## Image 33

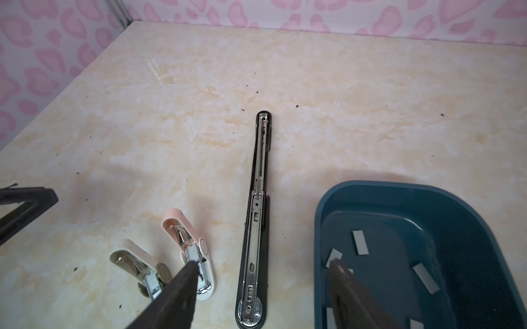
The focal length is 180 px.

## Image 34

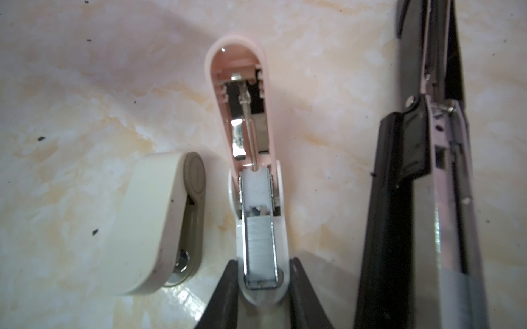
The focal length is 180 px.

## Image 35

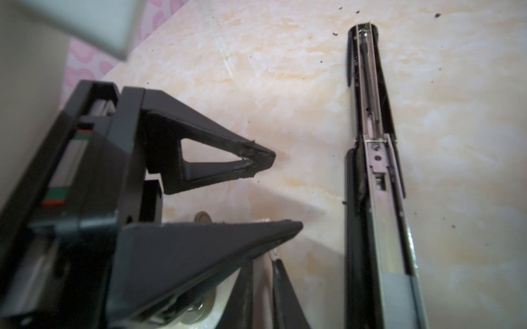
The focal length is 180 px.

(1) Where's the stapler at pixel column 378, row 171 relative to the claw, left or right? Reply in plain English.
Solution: With respect to the fingers, the stapler at pixel column 378, row 171 is located on the right.
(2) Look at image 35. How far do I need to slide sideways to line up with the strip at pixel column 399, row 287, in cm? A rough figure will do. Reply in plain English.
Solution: Lining my fingers up with the strip at pixel column 399, row 287 takes a sideways move of 6 centimeters right.
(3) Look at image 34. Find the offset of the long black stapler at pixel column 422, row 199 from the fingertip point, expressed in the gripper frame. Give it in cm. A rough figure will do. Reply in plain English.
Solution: Using the gripper's own axes, the move from the fingertips to the long black stapler at pixel column 422, row 199 is 7 centimeters right, 4 centimeters up and 0 centimeters forward.
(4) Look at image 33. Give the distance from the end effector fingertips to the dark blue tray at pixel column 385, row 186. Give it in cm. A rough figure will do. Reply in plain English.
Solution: From the fingertips, the distance to the dark blue tray at pixel column 385, row 186 comes to 18 centimeters.
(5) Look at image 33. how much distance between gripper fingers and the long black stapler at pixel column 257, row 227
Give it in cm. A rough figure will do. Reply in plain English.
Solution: The gap from the gripper tips to the long black stapler at pixel column 257, row 227 is around 14 centimeters.
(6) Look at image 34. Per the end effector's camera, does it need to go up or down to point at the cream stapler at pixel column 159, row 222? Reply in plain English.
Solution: Seen from the hand camera, aiming at the cream stapler at pixel column 159, row 222 calls for a shift up.
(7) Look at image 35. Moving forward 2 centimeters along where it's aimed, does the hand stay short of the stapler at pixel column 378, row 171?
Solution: Yes.
